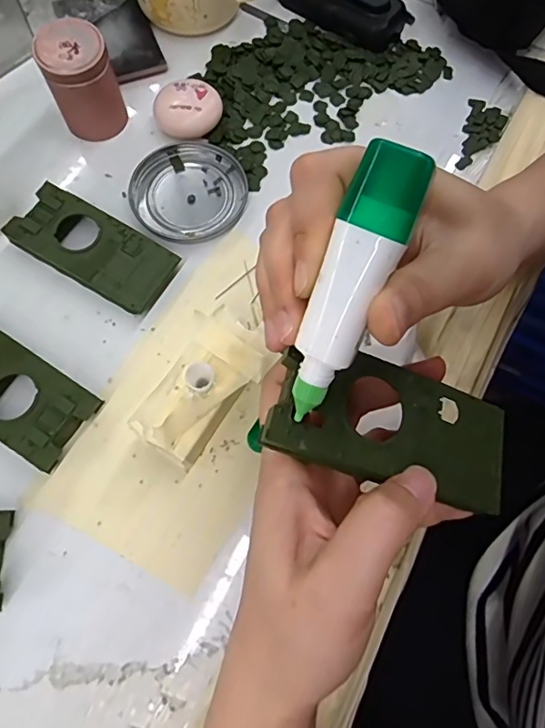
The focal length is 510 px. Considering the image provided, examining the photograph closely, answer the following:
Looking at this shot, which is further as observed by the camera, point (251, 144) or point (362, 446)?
point (251, 144)

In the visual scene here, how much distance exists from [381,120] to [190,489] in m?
0.30

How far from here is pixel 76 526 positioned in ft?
0.97

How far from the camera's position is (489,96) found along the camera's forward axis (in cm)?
38.5

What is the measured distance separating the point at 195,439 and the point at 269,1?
1.247 feet

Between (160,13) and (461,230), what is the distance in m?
0.33

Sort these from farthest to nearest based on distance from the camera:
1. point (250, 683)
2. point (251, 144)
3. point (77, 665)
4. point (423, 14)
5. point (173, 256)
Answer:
point (423, 14) > point (251, 144) > point (173, 256) > point (77, 665) > point (250, 683)

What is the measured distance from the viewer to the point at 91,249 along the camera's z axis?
1.056ft

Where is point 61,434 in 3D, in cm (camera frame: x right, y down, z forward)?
(-11.4, 3.6, 29.1)

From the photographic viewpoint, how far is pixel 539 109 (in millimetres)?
372

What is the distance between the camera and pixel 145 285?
1.049 ft

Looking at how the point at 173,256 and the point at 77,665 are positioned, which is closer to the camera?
the point at 77,665

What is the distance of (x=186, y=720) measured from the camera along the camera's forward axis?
274mm

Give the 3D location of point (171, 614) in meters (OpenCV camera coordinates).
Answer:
(-0.051, 0.125, 0.287)

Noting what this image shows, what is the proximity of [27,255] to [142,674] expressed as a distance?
24.6cm

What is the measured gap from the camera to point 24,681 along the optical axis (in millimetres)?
278

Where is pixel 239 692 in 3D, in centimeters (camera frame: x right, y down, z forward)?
(-1.1, 11.5, 20.4)

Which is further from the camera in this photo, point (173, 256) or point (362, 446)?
point (173, 256)

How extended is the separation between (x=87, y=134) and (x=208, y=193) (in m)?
0.10

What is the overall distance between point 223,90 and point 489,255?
274 mm

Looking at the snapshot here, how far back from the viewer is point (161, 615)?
0.29 meters

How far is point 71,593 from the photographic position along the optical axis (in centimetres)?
28.8

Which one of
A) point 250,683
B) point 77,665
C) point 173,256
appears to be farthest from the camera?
point 173,256
